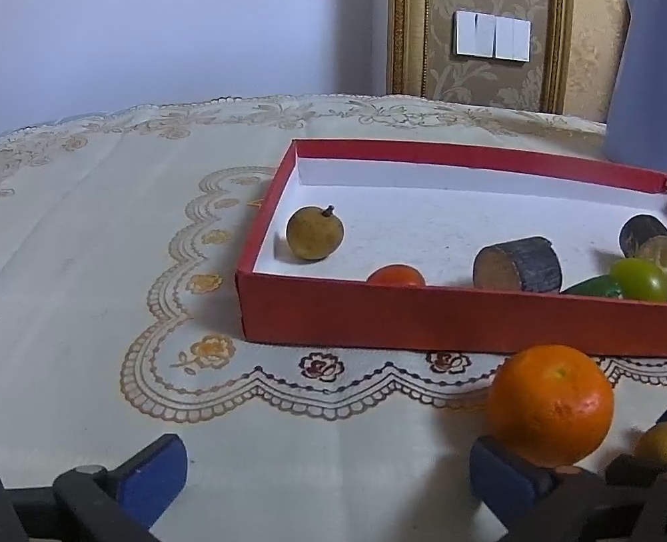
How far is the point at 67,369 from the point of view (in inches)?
7.26

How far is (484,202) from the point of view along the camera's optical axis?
1.068 ft

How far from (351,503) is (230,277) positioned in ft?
0.46

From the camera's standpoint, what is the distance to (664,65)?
1.262 feet

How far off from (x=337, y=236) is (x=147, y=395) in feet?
0.40

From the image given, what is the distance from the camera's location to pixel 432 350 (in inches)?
7.85

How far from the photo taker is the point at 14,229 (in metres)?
0.31

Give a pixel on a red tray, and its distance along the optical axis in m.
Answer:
[523,321], 0.185 m

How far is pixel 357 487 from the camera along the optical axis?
0.465ft

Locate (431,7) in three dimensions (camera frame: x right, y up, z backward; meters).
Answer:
(0.177, 0.489, -0.811)

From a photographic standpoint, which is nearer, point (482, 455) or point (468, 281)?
point (482, 455)

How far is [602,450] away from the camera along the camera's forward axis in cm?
15.1

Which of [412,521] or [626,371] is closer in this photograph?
[412,521]

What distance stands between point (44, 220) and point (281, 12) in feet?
2.29

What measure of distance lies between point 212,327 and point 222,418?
0.176ft

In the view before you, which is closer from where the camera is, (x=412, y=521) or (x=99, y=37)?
(x=412, y=521)

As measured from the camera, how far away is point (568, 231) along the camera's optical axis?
298mm

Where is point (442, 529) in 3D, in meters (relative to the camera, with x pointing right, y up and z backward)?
(0.032, -0.074, -0.128)
